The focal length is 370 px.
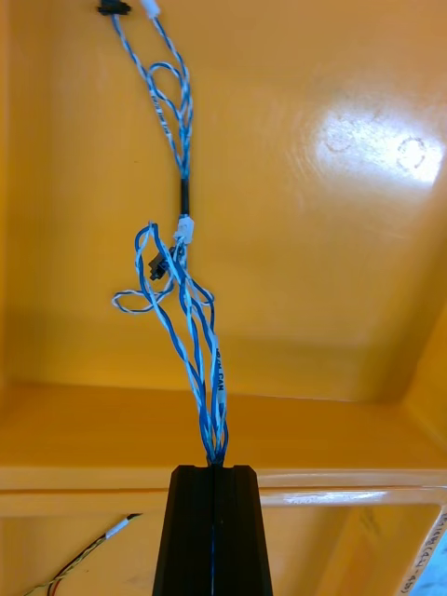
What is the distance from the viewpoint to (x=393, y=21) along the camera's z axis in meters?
0.193

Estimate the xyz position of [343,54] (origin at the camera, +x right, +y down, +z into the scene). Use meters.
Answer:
(0.068, -0.130, 0.194)

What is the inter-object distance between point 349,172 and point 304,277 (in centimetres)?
6.9

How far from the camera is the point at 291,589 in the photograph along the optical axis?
37.1 centimetres

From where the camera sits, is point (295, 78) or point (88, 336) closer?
point (295, 78)

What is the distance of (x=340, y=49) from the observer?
7.60 inches

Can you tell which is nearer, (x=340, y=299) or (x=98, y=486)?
(x=98, y=486)

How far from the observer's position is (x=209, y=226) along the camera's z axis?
21.5 centimetres

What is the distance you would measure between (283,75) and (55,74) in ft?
0.376

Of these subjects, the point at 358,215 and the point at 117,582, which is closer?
the point at 358,215

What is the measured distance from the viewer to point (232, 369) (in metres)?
0.257

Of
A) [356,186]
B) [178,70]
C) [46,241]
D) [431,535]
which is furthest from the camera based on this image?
[431,535]

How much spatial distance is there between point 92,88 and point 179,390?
0.187 metres

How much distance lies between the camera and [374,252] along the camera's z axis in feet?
0.802

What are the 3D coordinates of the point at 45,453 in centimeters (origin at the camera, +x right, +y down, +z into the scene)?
(-8.9, 8.2, 19.0)

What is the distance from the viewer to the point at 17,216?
7.65 inches

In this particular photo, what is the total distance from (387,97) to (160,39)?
12.9cm

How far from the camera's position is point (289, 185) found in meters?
0.215

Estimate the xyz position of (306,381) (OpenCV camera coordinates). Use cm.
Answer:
(6.8, 6.3, 27.4)

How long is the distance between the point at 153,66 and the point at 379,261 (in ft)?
0.593

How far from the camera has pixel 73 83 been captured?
6.96 inches

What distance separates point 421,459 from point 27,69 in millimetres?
324

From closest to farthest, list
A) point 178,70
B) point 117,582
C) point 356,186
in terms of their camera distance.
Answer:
point 178,70 < point 356,186 < point 117,582
